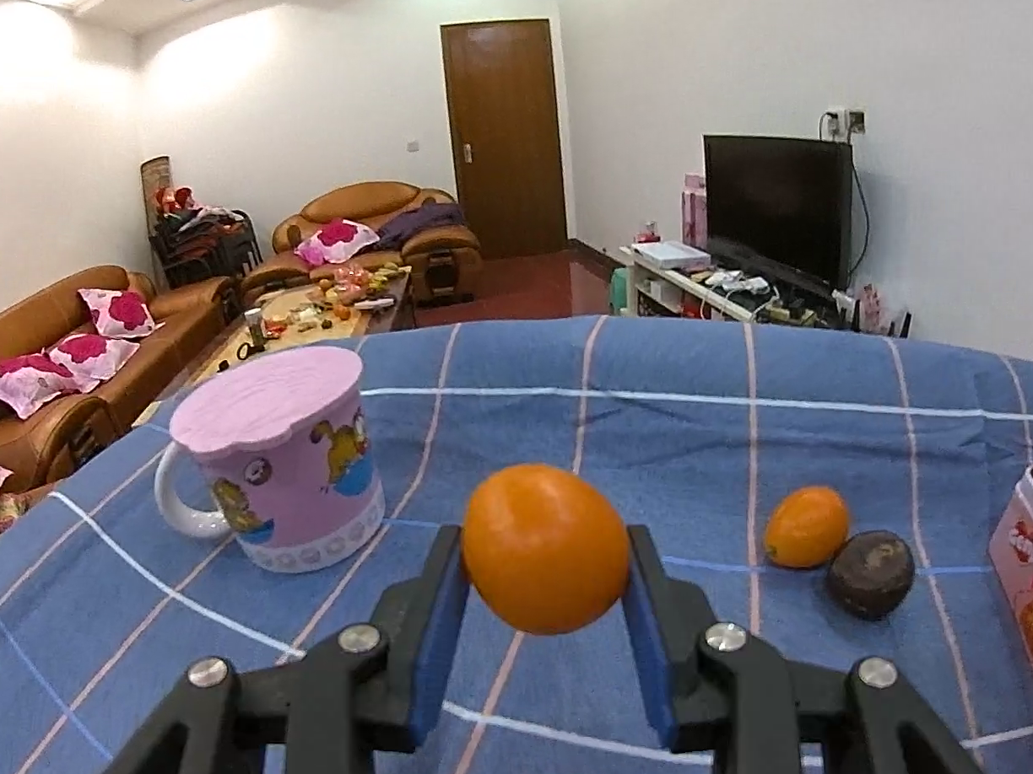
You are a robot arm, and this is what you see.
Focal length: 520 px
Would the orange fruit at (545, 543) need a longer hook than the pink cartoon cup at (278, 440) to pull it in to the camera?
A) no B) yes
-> A)
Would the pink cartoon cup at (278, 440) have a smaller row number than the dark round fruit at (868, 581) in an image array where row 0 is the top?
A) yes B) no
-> A)
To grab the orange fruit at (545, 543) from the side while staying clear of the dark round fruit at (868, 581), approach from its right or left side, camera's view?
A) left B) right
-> A)
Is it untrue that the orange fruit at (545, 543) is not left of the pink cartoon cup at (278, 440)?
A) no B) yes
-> A)
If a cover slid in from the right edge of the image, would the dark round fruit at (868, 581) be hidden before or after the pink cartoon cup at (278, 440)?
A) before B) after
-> A)
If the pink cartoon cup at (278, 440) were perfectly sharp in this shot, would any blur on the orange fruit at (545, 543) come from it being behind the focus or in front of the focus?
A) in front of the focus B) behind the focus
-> A)
